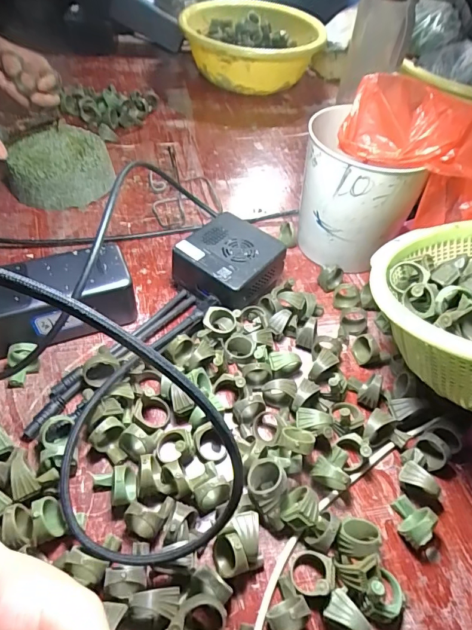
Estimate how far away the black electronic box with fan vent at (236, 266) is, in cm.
37.3
